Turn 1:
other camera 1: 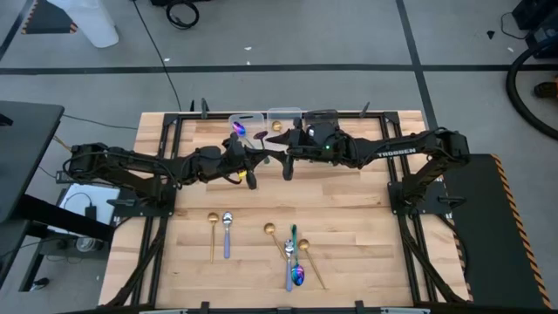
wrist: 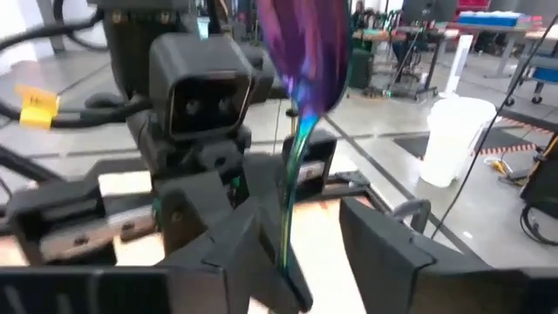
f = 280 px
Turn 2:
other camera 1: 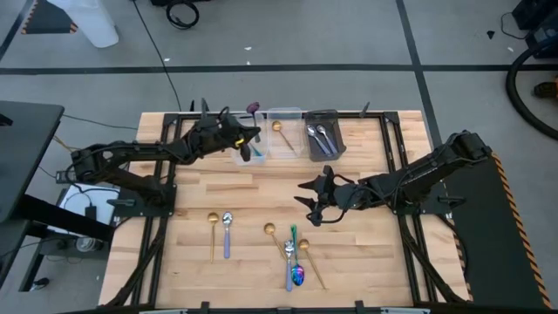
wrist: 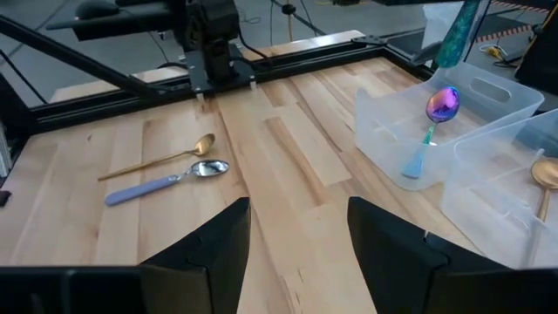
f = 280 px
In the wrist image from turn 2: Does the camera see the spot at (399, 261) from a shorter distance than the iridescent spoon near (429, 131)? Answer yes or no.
Yes.
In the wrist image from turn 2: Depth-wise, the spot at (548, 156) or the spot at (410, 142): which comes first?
The spot at (410, 142).
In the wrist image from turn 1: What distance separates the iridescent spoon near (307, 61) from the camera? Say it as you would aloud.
Nine centimetres.
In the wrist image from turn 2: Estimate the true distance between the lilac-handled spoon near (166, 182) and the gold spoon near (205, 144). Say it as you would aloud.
Eight centimetres.
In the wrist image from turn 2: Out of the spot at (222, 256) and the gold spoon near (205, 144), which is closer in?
The spot at (222, 256).
